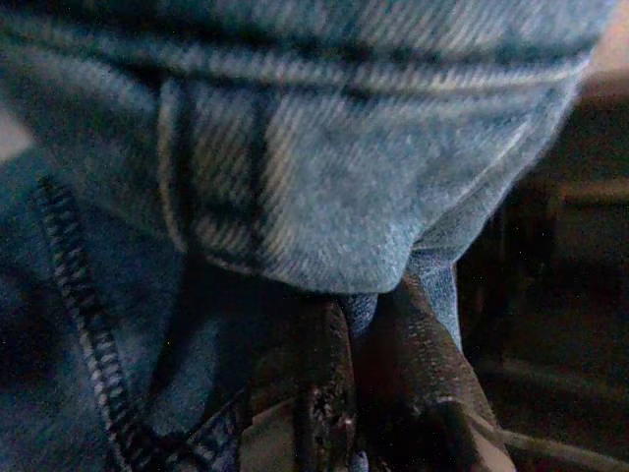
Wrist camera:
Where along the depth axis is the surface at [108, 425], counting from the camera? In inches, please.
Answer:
4 in
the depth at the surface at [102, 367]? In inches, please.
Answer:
4 in
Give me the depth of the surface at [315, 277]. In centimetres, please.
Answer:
6 cm
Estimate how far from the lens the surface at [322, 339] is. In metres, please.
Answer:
0.06 m
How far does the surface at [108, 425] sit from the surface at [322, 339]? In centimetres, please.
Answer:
7 cm
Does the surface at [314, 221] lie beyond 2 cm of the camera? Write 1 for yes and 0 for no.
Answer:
1
